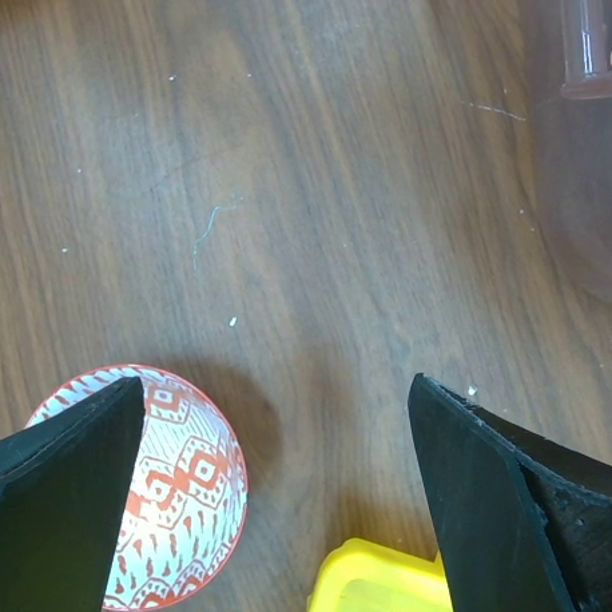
How far must the fingertips go to be at the red-patterned bowl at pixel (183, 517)? Answer: About 17.2 cm.
